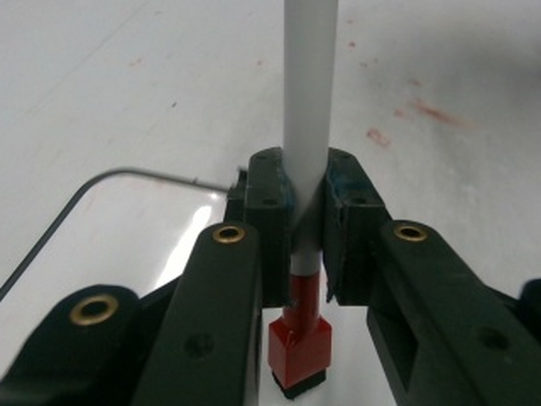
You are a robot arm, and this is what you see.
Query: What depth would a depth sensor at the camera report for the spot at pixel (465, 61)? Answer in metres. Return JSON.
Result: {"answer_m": 0.258}
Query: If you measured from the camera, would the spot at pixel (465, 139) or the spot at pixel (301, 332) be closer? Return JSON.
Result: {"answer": "spot at pixel (301, 332)"}
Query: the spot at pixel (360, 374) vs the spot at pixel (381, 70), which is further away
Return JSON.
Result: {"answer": "spot at pixel (381, 70)"}
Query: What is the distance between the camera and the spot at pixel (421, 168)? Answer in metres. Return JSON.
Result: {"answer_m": 0.188}
